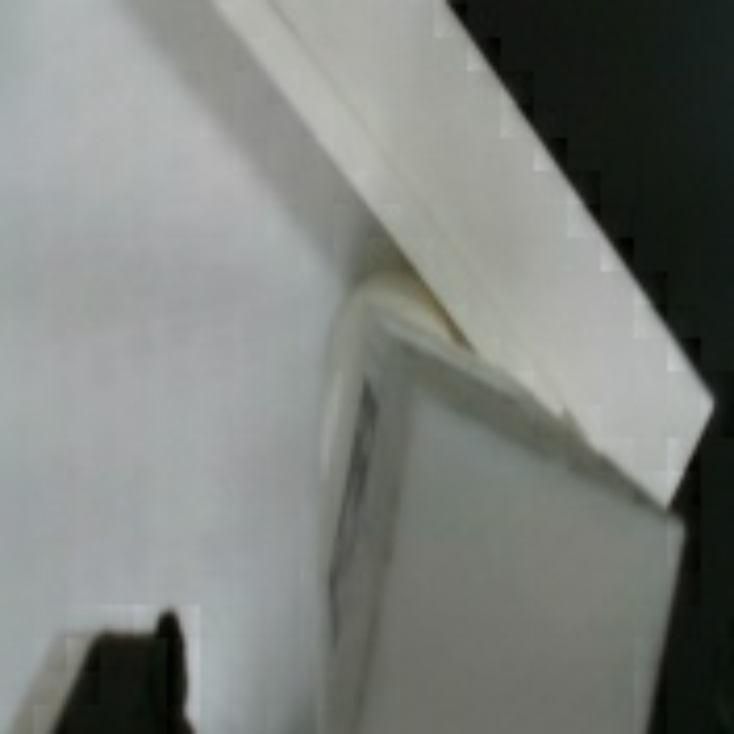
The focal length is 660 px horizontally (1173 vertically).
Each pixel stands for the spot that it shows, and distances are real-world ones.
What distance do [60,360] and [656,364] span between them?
0.447ft

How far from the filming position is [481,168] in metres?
0.130

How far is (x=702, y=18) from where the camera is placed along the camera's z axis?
0.501 feet

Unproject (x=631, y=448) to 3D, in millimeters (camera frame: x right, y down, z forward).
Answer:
(58, 10, 142)

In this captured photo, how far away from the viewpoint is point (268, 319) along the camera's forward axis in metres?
0.161

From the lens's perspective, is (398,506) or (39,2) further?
(39,2)

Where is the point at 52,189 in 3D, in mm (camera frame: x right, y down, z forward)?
(-71, -23, 154)

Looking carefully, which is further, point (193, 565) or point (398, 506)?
point (193, 565)

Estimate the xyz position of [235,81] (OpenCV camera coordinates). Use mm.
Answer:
(-30, -37, 151)

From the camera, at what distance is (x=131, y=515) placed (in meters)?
0.168

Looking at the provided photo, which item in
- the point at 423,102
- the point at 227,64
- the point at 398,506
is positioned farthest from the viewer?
the point at 227,64

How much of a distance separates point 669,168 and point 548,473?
10.9 cm

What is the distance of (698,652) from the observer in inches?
7.11

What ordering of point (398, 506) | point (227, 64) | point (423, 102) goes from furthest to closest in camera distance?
point (227, 64) → point (423, 102) → point (398, 506)

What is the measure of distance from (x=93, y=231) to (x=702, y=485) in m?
0.157

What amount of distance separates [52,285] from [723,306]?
0.539 ft

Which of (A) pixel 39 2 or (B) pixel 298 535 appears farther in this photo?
(B) pixel 298 535

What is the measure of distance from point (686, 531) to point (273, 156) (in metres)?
0.124

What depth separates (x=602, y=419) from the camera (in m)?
0.140

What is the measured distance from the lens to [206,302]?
0.159 m

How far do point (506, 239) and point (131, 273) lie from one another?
3.43 inches

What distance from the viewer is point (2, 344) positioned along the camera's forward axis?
6.28 inches

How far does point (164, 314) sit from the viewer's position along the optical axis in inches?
6.29
